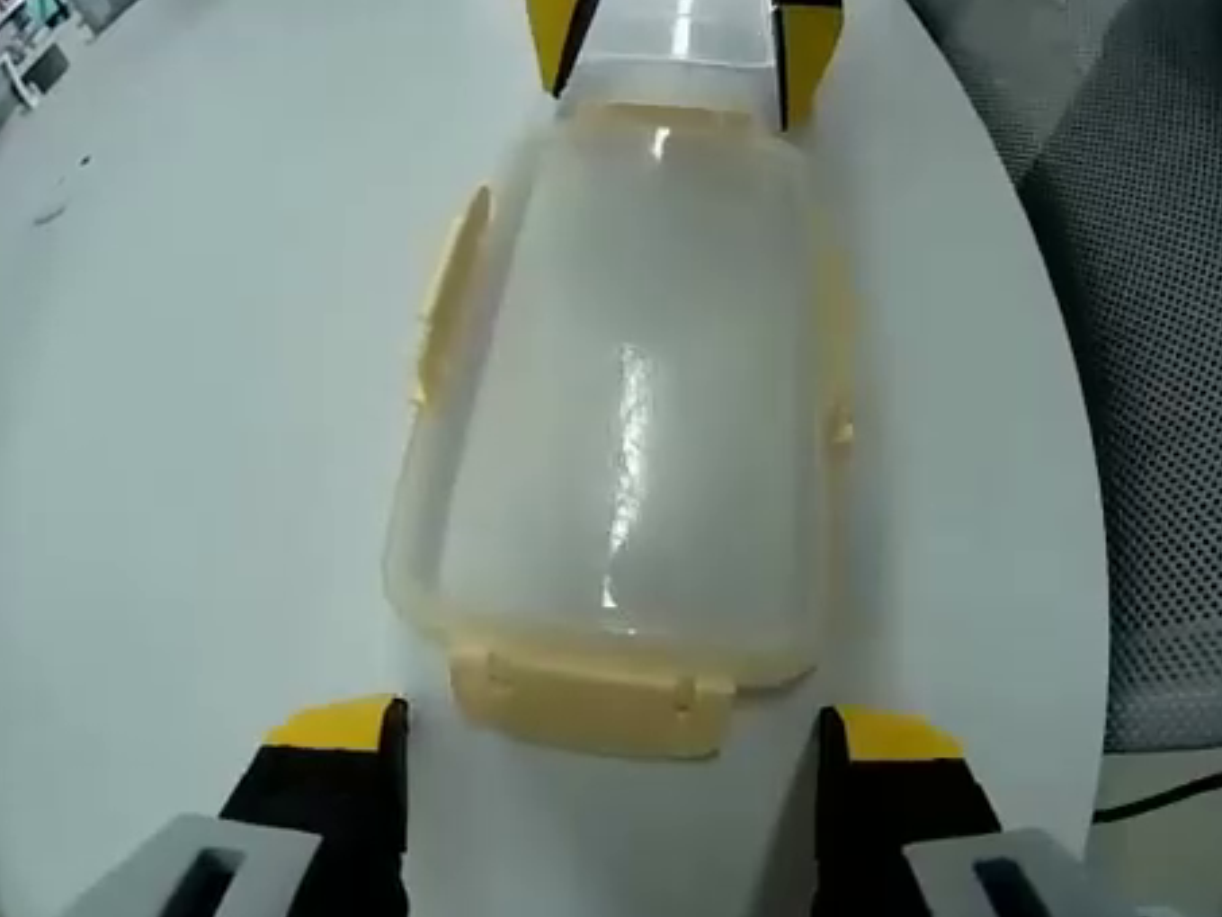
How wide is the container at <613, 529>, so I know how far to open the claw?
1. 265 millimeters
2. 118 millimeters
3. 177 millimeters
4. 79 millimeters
2
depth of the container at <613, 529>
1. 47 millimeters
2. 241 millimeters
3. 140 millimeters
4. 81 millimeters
3
